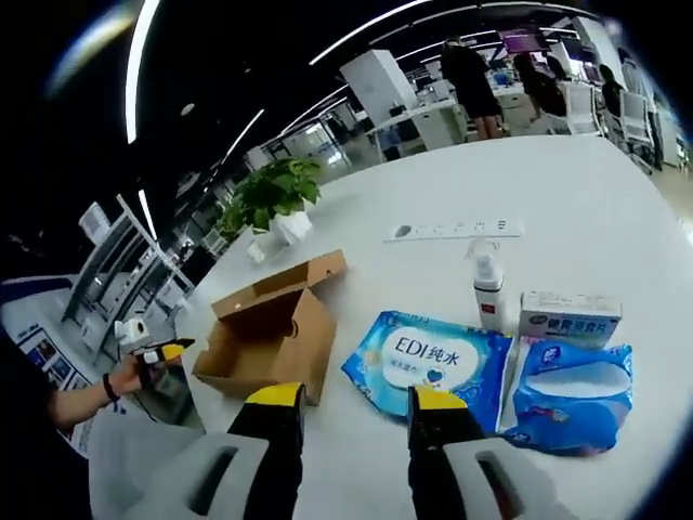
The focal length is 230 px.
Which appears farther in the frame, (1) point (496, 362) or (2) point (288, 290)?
(2) point (288, 290)

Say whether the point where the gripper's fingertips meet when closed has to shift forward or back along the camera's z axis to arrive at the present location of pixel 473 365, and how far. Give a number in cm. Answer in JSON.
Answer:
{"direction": "forward", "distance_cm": 6.1}

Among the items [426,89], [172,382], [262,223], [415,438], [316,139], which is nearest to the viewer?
[415,438]

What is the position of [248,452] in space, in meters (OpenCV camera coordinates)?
(-0.034, 0.056, 0.052)

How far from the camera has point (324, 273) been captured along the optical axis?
39.0 centimetres

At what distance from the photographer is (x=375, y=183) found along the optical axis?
828 millimetres

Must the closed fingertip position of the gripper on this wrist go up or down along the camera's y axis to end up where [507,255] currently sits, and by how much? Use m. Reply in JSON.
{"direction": "up", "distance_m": 0.091}

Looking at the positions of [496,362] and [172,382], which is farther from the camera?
[172,382]

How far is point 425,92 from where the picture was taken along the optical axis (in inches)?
138.00

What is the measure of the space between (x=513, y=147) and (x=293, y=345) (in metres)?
0.82

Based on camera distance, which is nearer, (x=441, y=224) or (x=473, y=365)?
(x=473, y=365)

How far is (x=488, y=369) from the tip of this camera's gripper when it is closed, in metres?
0.13

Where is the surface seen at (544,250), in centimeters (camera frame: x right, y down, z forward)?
(28.3, -4.2, 25.5)

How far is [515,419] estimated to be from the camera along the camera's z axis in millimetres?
128

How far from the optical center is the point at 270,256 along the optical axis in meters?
0.84

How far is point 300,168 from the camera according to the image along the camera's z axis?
26.19 inches

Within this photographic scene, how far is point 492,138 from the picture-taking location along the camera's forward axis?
184.6cm

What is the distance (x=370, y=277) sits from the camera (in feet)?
1.40

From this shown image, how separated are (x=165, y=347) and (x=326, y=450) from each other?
345 mm

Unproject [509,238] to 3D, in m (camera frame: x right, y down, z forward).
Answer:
(0.252, -0.065, 0.310)

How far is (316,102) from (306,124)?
671mm

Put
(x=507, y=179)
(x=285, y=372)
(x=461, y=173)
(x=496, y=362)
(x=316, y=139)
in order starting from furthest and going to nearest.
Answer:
(x=316, y=139)
(x=461, y=173)
(x=507, y=179)
(x=285, y=372)
(x=496, y=362)

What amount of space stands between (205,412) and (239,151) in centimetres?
609.5

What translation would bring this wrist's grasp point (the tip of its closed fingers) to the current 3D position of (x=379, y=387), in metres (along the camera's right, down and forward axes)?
(0.014, 0.062, 0.098)

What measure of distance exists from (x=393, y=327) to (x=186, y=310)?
1.38m

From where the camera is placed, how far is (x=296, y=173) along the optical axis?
65.7 centimetres

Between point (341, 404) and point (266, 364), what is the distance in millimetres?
200
